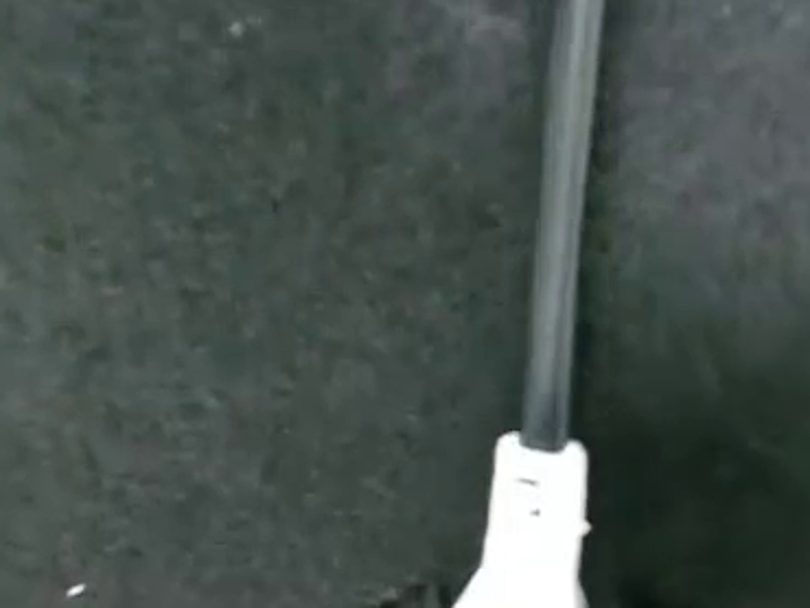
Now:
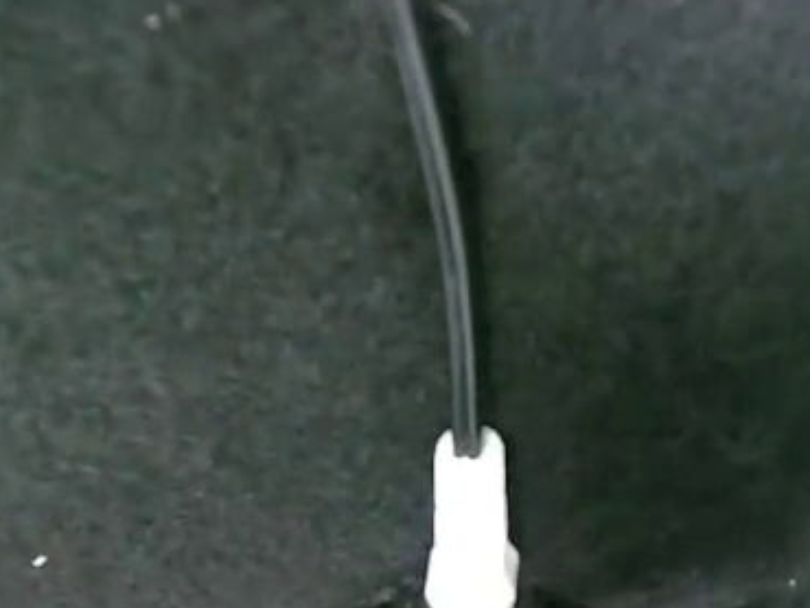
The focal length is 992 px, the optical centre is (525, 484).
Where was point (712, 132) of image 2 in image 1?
[756, 143]
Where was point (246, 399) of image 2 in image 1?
[294, 414]
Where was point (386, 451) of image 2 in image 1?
[431, 469]
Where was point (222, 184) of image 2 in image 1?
[287, 190]
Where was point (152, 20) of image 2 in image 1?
[235, 28]
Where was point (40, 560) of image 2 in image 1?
[77, 590]
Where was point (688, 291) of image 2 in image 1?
[731, 306]
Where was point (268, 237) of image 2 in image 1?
[330, 244]
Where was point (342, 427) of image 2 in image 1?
[387, 446]
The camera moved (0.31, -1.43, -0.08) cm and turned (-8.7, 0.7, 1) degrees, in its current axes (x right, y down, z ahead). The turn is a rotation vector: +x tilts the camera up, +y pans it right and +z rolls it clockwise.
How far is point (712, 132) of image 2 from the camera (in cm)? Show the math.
Same point in image 1: (756, 143)
Lens distortion: small
With the camera's turn undone = (756, 143) rotated by (8.7, -0.7, -1) degrees = (751, -39)
Parallax in y = -39 - 132 = -171 px
Pixels from centre = -39 - 484 = -523 px
Depth = (focal length · move down - pixels from centre · move ahead) / parallax = (992 · (-1.43) - (-523) · (-0.08)) / (-171) = (-1418.56 - 41.84) / (-171) = -1460.4 / (-171) = 8.5 cm
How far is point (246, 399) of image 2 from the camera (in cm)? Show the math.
Same point in image 1: (294, 414)
Lens distortion: small
With the camera's turn undone = (294, 414) rotated by (8.7, -0.7, -1) degrees = (273, 264)
Parallax in y = 264 - 399 = -135 px
Pixels from centre = 264 - 484 = -220 px
Depth = (focal length · move down - pixels from centre · move ahead) / parallax = (992 · (-1.43) - (-220) · (-0.08)) / (-135) = (-1418.56 - 17.6) / (-135) = -1436.16 / (-135) = 10.6 cm
